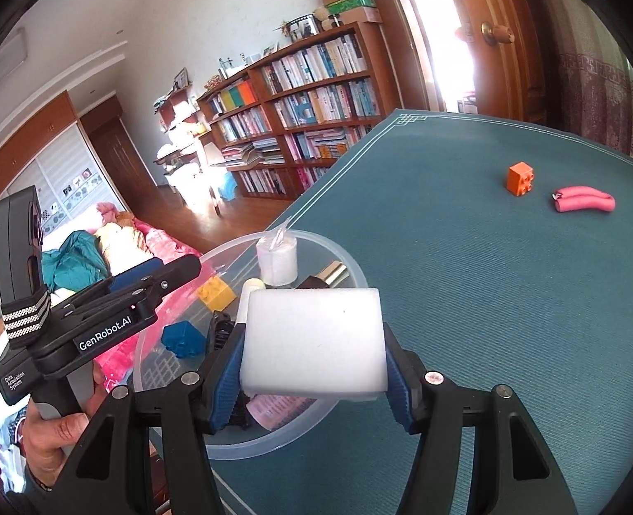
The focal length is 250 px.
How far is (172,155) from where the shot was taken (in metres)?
2.16

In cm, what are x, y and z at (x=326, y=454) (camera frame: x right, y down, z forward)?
(0.8, 12.7, 12.8)

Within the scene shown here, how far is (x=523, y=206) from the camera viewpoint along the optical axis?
21.4 cm

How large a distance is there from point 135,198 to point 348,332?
18.086ft

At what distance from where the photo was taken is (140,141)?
3679 millimetres

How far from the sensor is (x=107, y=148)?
3386mm

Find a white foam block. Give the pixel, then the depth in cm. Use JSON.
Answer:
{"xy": [312, 343], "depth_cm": 9.7}

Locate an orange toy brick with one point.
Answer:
(521, 180)

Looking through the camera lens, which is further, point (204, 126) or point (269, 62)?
point (204, 126)

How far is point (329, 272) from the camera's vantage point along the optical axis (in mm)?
187

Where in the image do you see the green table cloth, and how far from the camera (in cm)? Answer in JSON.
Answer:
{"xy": [479, 277], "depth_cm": 18.4}

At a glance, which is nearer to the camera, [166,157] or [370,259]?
[370,259]

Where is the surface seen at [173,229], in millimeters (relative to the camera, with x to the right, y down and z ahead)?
(-1565, -316, 2450)

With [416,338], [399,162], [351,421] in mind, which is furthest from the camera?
[399,162]

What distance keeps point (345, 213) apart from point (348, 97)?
1151 millimetres

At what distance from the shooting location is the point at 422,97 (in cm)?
103.2

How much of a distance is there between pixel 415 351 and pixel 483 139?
0.40 metres

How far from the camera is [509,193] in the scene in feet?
0.78

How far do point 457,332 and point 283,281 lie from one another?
0.509 ft

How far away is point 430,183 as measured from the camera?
29.8 centimetres

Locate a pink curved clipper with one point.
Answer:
(584, 198)

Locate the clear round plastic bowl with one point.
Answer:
(347, 269)
